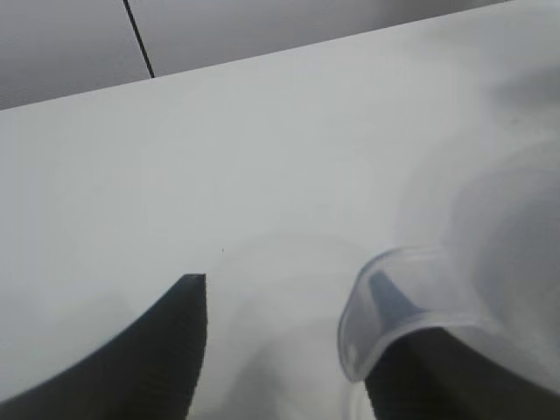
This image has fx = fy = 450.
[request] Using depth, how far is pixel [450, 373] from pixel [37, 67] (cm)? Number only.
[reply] 43
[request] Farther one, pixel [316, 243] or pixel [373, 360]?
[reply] pixel [316, 243]
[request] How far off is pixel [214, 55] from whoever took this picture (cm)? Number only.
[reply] 43
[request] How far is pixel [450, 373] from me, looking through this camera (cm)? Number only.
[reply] 7
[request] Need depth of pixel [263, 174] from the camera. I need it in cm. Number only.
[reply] 26
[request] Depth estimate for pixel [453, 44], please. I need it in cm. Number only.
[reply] 35
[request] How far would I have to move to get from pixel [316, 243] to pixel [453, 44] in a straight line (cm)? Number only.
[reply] 22
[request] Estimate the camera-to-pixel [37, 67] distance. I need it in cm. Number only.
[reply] 40
